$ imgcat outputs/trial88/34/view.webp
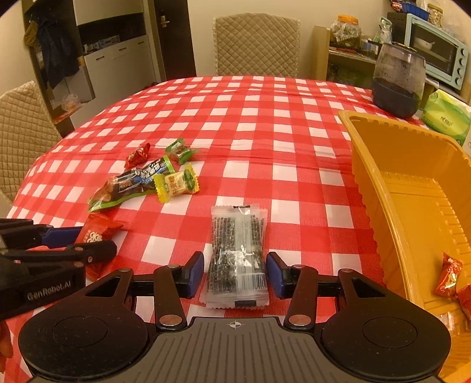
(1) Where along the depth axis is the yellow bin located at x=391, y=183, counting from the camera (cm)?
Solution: 21.9
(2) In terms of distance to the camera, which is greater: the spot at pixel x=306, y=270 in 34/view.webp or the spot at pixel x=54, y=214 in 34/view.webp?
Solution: spot at pixel x=54, y=214 in 34/view.webp
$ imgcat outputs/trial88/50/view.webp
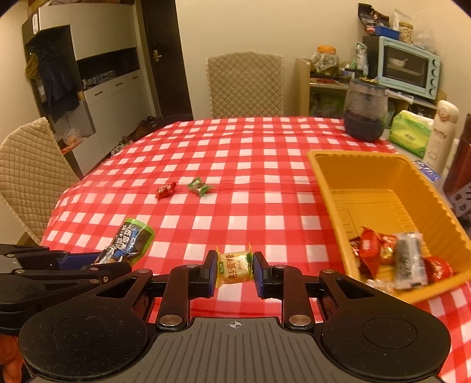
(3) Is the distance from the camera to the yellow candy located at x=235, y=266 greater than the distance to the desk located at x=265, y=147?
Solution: nope
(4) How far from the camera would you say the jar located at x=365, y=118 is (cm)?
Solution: 45.6
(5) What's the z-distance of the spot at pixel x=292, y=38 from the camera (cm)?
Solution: 102.0
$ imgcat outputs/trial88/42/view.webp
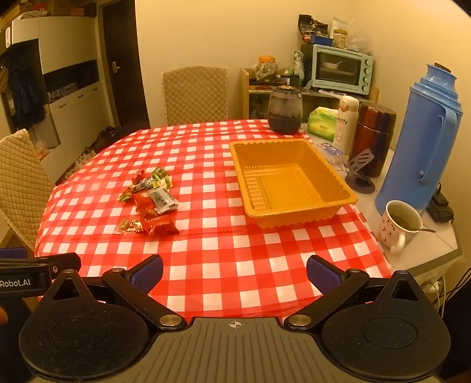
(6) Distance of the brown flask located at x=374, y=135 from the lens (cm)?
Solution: 46.9
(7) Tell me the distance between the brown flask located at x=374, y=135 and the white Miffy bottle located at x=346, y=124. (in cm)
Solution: 12.3
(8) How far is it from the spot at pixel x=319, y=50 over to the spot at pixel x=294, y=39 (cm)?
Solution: 31.7
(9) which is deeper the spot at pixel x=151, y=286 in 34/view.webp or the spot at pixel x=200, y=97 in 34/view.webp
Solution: spot at pixel x=200, y=97 in 34/view.webp
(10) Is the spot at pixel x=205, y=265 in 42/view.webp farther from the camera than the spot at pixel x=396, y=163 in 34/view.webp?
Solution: yep
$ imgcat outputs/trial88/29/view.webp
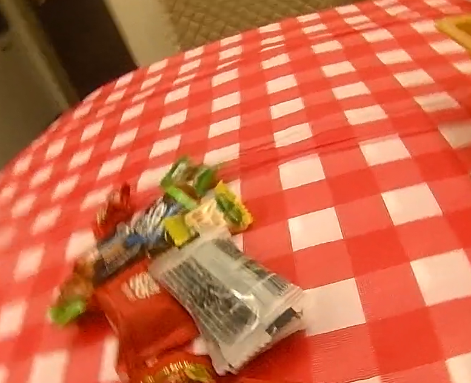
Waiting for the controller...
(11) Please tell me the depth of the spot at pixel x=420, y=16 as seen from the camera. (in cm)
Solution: 46.7
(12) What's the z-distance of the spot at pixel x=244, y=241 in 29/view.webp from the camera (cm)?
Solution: 25.3
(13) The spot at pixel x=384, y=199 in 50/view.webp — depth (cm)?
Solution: 32.8
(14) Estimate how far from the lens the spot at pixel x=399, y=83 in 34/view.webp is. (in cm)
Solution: 30.2
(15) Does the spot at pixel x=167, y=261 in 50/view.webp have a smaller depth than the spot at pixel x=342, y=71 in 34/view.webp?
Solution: yep
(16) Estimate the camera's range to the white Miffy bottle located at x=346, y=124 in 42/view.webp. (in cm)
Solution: 57.2
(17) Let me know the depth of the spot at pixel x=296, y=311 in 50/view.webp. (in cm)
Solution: 6.2
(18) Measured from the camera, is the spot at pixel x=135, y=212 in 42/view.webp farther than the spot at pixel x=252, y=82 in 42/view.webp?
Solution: nope
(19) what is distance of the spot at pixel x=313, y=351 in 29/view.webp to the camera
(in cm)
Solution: 18.0
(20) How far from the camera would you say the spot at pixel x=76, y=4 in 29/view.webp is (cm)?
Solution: 279.2
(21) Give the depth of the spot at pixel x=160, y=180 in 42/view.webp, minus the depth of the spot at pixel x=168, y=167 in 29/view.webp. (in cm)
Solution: 15.0
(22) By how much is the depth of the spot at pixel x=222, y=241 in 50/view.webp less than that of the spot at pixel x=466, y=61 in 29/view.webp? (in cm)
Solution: 4.6
